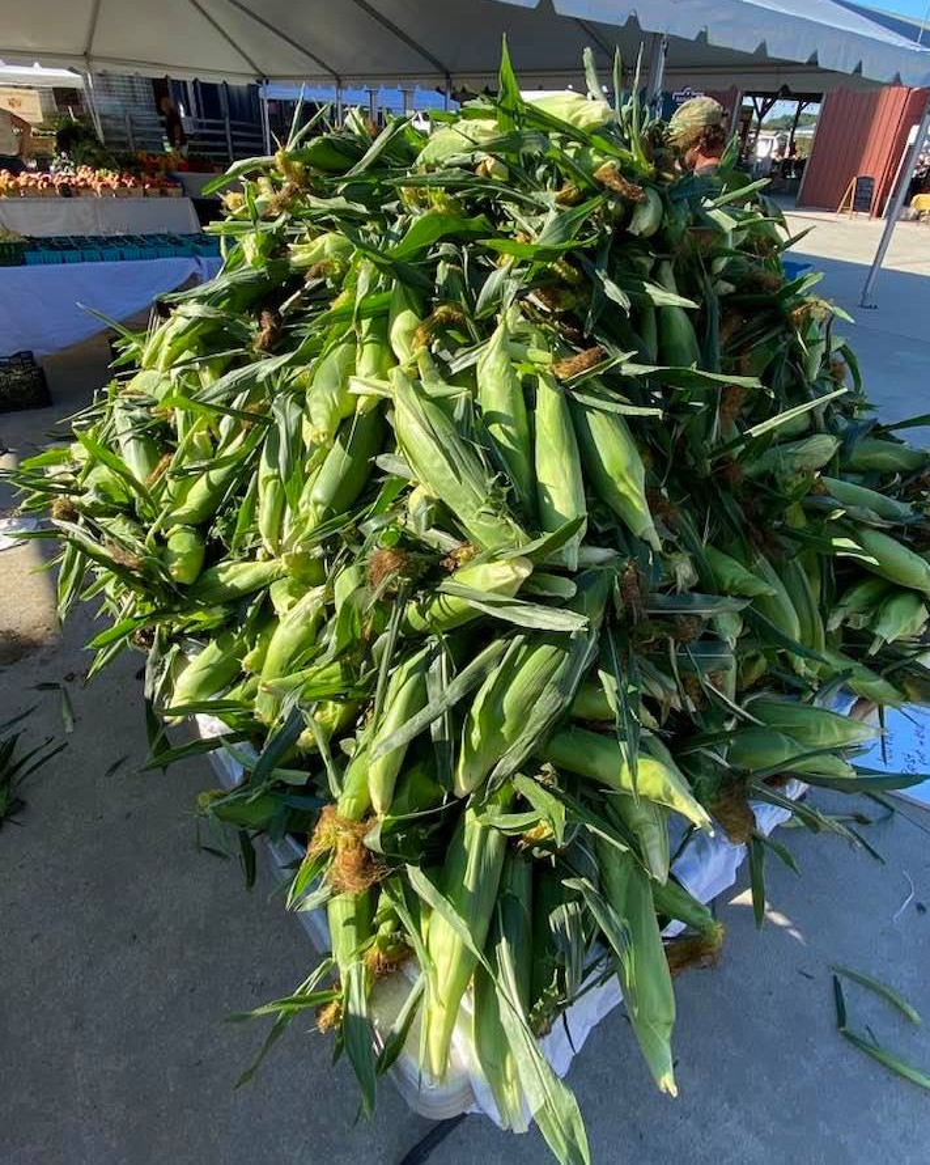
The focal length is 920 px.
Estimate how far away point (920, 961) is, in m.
1.251
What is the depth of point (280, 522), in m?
1.023
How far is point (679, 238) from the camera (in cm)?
102.2
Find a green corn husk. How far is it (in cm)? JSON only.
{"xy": [475, 911], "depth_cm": 85.2}
